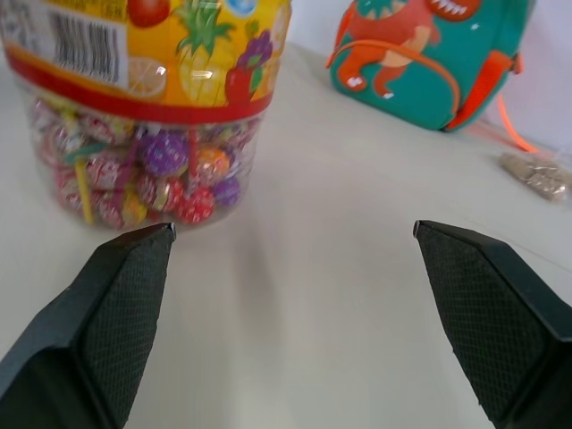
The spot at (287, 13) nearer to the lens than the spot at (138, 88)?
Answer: no
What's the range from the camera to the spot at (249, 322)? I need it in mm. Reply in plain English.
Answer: The depth of the spot at (249, 322) is 177 millimeters.
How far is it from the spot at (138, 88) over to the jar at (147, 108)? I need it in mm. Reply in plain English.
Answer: The vector from the spot at (138, 88) to the jar at (147, 108) has a length of 10 millimeters.
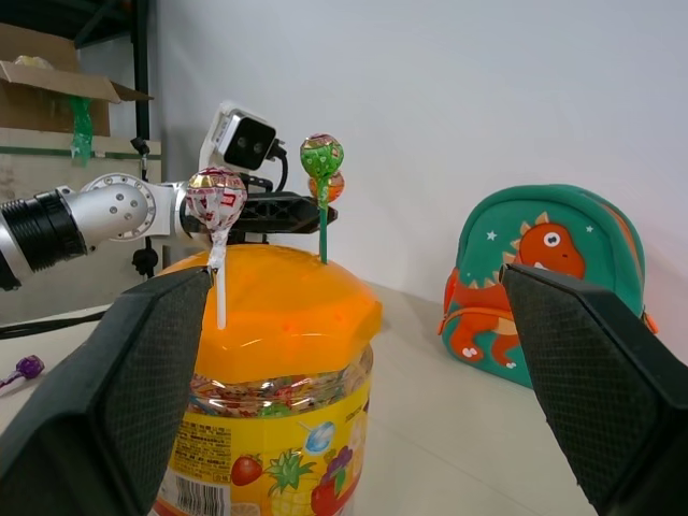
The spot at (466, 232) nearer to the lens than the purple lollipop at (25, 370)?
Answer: no
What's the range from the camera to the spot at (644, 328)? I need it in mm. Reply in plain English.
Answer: The depth of the spot at (644, 328) is 66 millimeters.
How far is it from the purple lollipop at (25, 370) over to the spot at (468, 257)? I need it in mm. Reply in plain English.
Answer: The vector from the purple lollipop at (25, 370) to the spot at (468, 257) has a length of 583 millimeters.
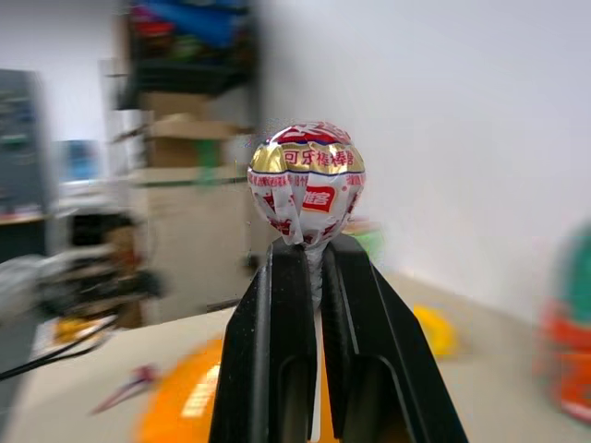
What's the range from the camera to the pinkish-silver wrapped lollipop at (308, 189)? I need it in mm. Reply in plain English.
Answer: The depth of the pinkish-silver wrapped lollipop at (308, 189) is 78 millimeters.
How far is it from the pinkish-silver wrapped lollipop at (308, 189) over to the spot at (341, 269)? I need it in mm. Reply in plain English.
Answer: The vector from the pinkish-silver wrapped lollipop at (308, 189) to the spot at (341, 269) has a length of 18 millimeters.
